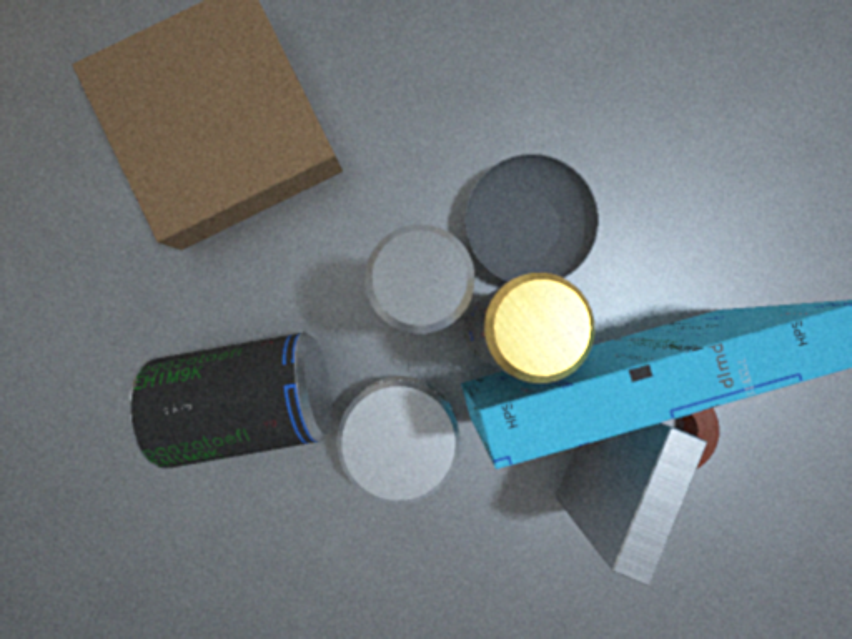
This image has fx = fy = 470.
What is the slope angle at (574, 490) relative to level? roughly 90 degrees
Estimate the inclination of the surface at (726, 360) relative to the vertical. roughly 90 degrees
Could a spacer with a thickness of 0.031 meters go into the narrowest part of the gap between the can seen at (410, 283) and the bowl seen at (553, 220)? no
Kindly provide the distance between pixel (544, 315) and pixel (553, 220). roughly 0.156 meters
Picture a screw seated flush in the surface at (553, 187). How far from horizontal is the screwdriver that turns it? roughly 60 degrees
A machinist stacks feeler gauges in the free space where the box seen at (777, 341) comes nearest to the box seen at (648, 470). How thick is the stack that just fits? roughly 0.008 meters
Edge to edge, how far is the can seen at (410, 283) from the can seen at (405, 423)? roughly 0.034 meters
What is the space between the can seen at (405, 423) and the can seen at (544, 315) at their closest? roughly 0.038 meters
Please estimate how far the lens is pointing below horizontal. roughly 89 degrees
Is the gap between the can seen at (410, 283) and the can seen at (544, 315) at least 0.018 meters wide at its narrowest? no
